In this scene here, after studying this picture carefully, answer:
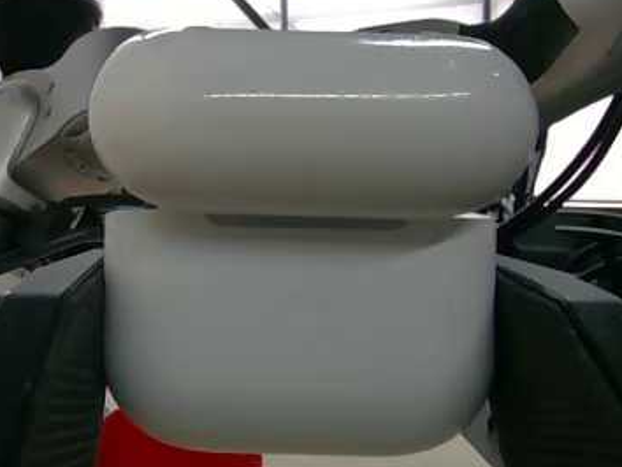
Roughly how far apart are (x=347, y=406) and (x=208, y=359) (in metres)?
0.018

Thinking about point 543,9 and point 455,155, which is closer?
point 455,155

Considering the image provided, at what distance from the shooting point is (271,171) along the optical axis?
0.250 ft

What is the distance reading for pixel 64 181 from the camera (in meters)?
0.299

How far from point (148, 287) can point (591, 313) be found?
50 mm

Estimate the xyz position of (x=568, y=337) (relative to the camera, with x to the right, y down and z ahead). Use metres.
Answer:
(0.026, 0.011, 0.074)

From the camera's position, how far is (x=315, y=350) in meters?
0.084

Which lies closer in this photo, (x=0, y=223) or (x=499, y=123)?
(x=499, y=123)

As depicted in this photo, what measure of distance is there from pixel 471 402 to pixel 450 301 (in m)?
0.014

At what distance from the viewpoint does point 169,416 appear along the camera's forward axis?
0.279 ft

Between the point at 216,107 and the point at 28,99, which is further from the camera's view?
the point at 28,99

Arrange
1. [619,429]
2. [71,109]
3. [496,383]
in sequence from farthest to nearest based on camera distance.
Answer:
1. [71,109]
2. [496,383]
3. [619,429]

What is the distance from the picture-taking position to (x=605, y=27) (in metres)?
0.296

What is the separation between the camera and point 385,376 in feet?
0.275

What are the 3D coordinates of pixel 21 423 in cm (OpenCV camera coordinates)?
(-2.6, 1.7, 6.0)

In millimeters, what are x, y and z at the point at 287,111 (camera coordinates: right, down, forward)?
(-3, -13, 75)

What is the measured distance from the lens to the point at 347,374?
0.084 m

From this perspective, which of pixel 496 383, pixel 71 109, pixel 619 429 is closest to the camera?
pixel 619 429

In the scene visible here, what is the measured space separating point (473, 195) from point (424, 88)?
0.54 inches

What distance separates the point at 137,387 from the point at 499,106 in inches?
2.13

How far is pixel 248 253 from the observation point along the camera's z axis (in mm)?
84

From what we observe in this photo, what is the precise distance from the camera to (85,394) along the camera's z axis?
0.078m

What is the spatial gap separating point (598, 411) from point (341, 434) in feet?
0.100
